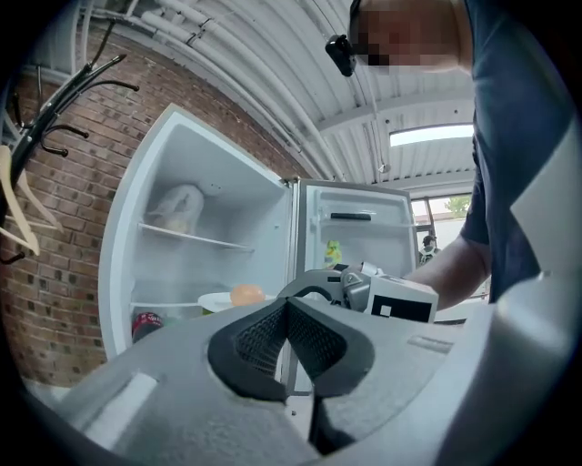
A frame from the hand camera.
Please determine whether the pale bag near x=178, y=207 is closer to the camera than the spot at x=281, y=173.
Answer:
Yep
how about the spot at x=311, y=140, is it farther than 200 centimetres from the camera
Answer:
Nope
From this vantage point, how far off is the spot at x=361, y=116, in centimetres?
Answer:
Maybe 126.9 centimetres.
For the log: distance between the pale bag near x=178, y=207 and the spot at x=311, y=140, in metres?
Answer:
Looks like 1.726 metres.
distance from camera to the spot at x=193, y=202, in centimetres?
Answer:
The depth is 43.1 centimetres.
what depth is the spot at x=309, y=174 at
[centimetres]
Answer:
219.2 centimetres, roughly.
